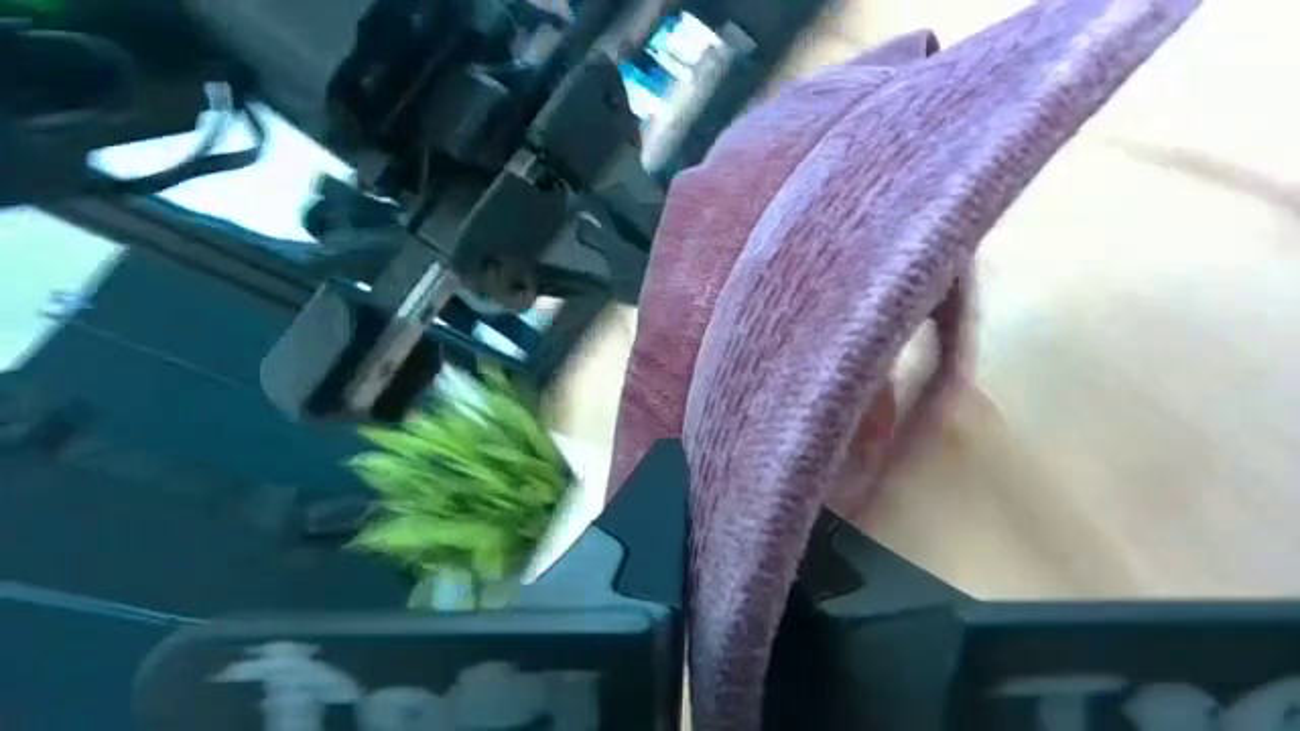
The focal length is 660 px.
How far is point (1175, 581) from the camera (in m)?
0.179
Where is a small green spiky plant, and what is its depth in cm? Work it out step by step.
Position in the image: (468, 474)
Endpoints: (412, 567), (505, 378)
Size in pixels = √((505 - 412)² + (567 - 378)²) = 211 px
True size ≈ 10.5 cm
Depth = focal length · true size / size in pixels = 660 · 10.5 / 211 = 32.8 cm
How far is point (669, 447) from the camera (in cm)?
10.0
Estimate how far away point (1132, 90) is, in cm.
24.6
